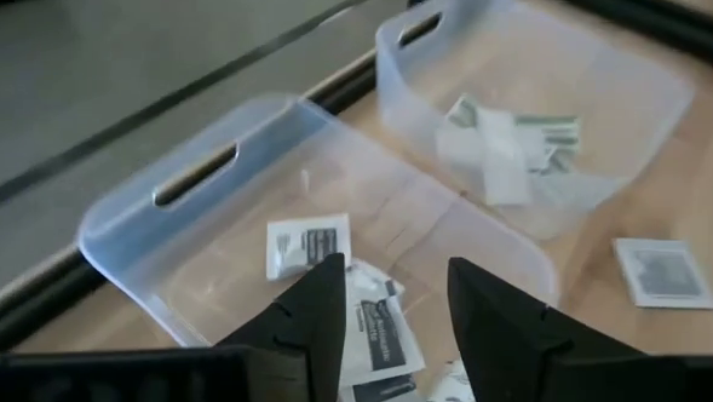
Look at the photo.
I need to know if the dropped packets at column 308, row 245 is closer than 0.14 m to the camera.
nope
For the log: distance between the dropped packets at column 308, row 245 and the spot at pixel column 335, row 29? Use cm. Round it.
Around 188 cm.
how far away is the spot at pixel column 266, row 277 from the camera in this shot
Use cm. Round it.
About 25 cm.
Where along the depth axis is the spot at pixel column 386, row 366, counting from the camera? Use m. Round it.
That's 0.20 m.
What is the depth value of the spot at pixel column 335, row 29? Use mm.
1931 mm or so.
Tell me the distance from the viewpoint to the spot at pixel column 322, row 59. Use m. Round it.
Looks like 1.79 m.
